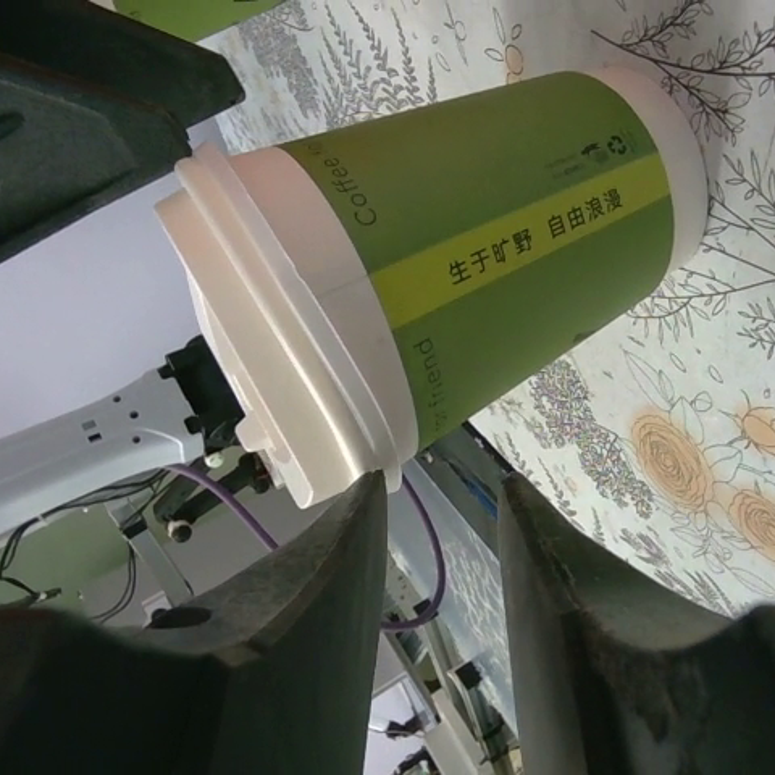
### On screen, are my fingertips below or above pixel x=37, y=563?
above

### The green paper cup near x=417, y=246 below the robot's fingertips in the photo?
no

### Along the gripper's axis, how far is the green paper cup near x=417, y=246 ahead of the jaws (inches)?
1.0

